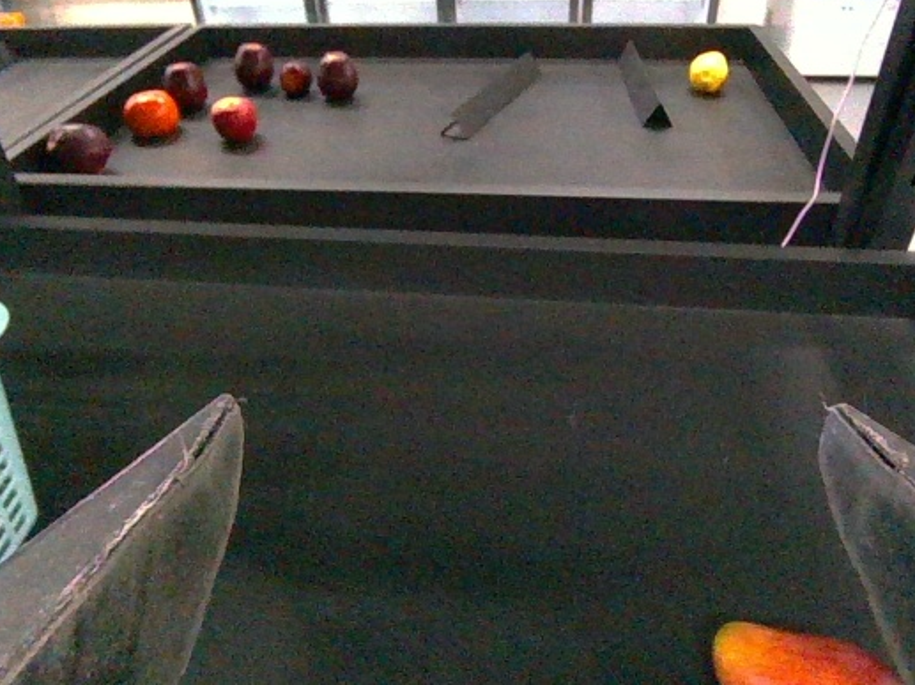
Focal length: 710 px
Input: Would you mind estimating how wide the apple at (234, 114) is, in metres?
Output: 0.068 metres.
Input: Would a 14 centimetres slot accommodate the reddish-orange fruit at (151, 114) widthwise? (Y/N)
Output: Y.
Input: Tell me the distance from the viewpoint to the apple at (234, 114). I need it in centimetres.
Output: 110.7 centimetres.
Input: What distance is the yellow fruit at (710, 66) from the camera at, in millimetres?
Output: 1250 millimetres.
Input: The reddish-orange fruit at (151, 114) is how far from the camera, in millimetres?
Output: 1136 millimetres.
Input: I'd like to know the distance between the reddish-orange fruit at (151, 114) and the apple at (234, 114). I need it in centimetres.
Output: 14.8 centimetres.
